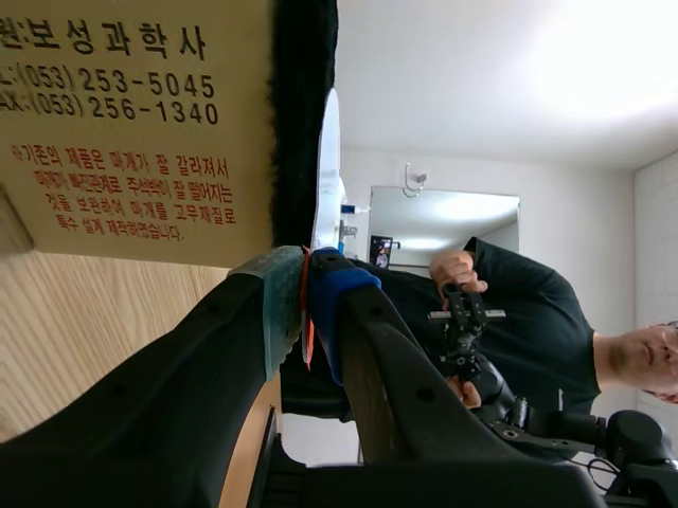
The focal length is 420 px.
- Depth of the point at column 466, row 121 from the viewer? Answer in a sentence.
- The distance between the lens and the point at column 466, row 121 is 2050 millimetres.
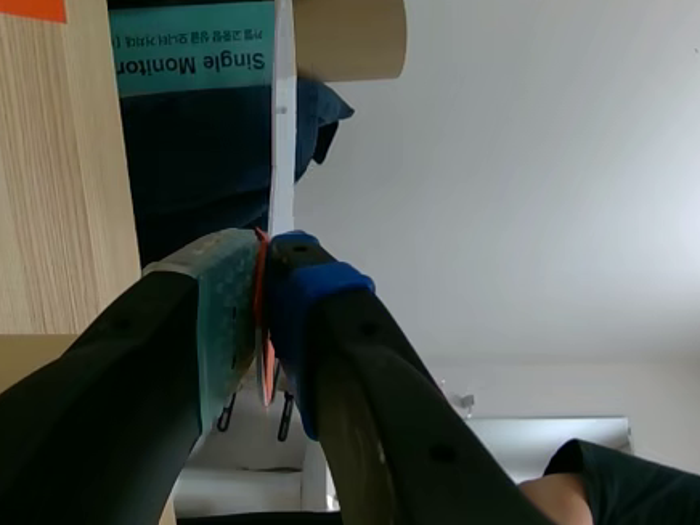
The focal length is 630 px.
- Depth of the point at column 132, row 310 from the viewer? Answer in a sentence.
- The distance between the lens and the point at column 132, row 310 is 89 millimetres.
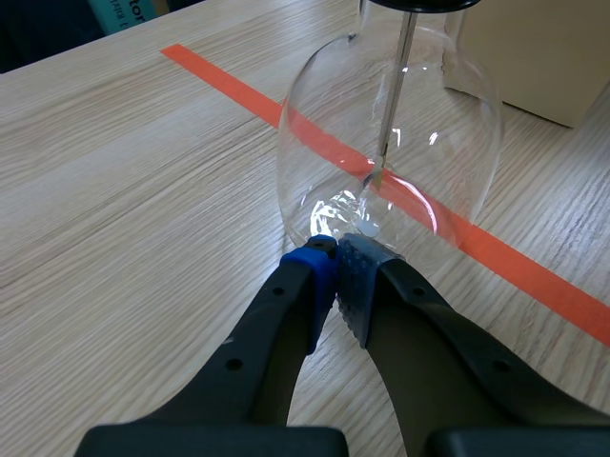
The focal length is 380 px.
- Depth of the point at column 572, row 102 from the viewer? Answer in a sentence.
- The distance between the lens and the point at column 572, row 102 is 236 millimetres.
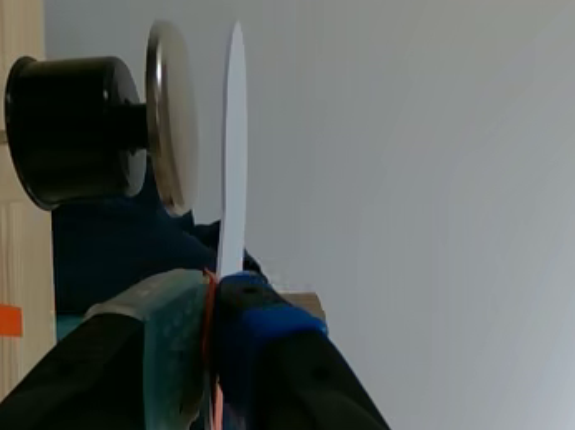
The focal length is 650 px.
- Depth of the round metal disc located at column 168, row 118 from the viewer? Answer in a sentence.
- The distance between the lens and the round metal disc located at column 168, row 118 is 152 millimetres.
